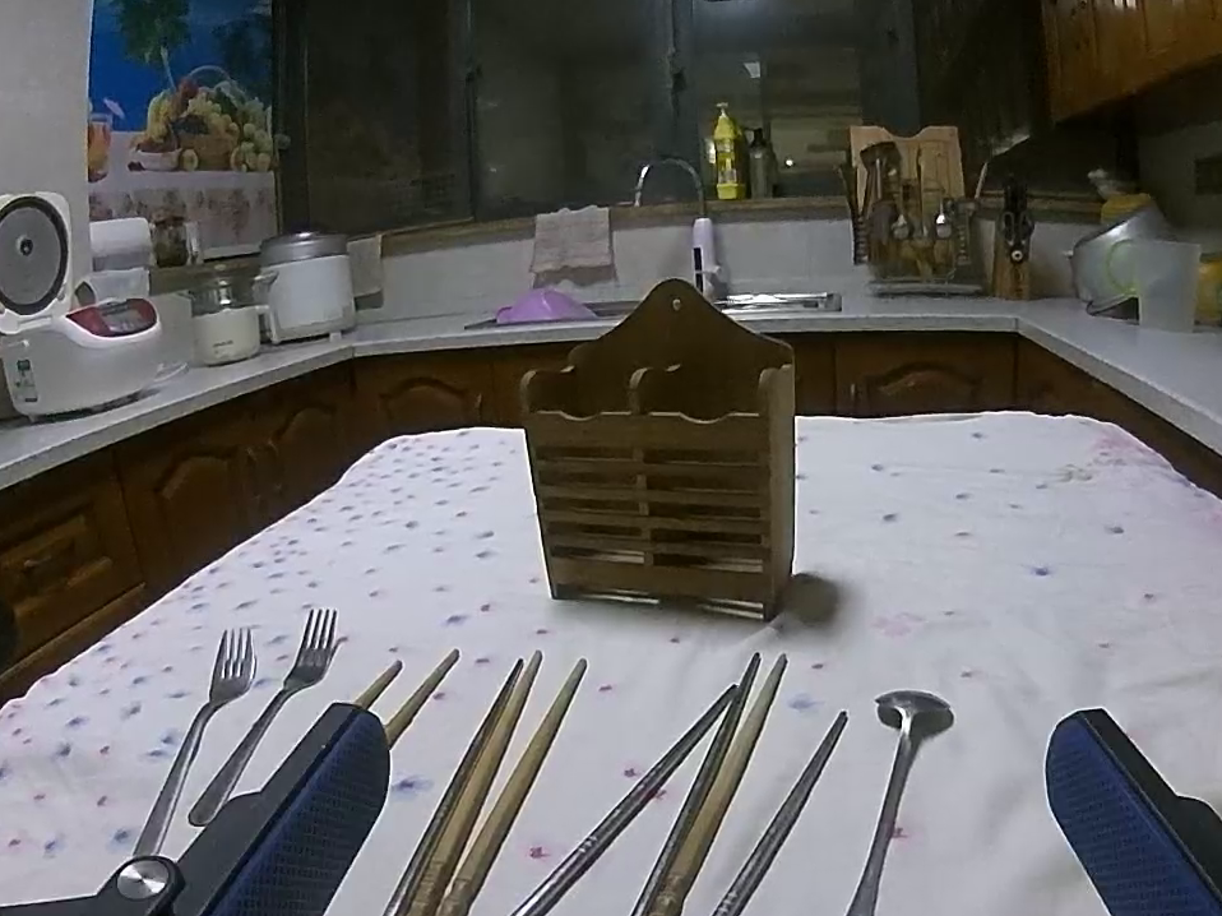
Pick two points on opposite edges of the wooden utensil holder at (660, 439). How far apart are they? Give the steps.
Real span ≈ 18.8 cm
Edge pixels: (658, 286), (658, 598)
Span in pixels = 598 - 286 = 312 px
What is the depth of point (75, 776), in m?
0.271
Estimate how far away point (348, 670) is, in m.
0.389
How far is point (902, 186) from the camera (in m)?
1.709
